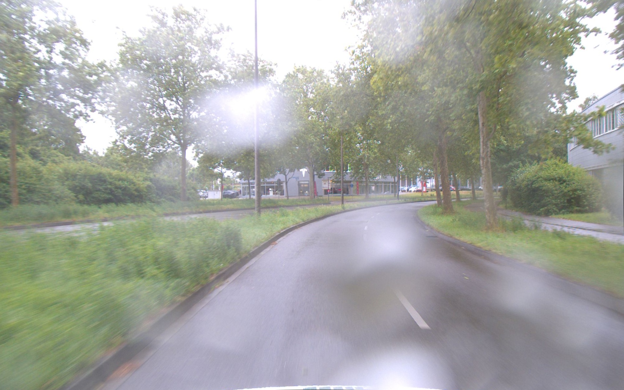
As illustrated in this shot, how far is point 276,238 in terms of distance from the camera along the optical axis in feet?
57.5

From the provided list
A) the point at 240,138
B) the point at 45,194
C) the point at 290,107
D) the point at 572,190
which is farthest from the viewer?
the point at 290,107

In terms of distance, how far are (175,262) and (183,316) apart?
792 millimetres

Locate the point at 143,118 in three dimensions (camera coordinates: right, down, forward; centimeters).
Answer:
(-1197, -483, 3624)

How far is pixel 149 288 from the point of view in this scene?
6353 millimetres

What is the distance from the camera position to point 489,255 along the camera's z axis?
13962 millimetres

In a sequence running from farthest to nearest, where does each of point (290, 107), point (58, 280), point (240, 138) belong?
point (290, 107), point (240, 138), point (58, 280)

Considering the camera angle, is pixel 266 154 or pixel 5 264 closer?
pixel 5 264

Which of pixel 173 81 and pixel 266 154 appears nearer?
pixel 173 81

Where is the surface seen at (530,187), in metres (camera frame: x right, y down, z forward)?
(14.95, -0.29, 36.72)

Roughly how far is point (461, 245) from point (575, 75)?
313 inches

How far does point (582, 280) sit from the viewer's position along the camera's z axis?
9010mm

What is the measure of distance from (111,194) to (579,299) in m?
41.6

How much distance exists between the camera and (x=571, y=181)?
33.5m

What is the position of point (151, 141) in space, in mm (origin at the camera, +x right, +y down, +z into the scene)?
(-11828, -3461, 37577)

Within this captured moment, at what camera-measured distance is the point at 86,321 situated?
4808 millimetres

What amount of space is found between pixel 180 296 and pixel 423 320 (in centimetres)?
315

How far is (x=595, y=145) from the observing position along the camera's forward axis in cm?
1770

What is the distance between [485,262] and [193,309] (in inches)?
327

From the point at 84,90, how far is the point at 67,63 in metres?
1.80

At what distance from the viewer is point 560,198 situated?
32.7 metres

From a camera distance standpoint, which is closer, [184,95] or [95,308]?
[95,308]

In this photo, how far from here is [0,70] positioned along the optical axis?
21568 millimetres
